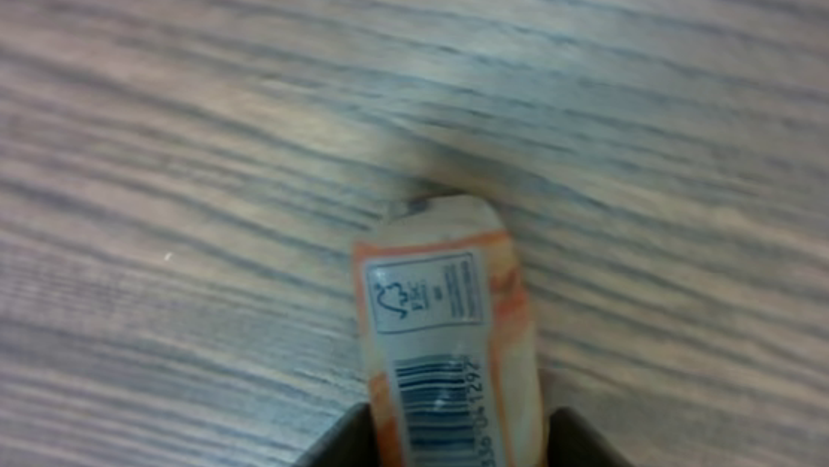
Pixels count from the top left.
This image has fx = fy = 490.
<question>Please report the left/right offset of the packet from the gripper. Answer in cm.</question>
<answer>0.3 centimetres left</answer>
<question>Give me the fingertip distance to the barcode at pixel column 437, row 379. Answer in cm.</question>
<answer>~2.5 centimetres</answer>
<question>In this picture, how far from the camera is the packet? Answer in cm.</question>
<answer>~7.6 centimetres</answer>
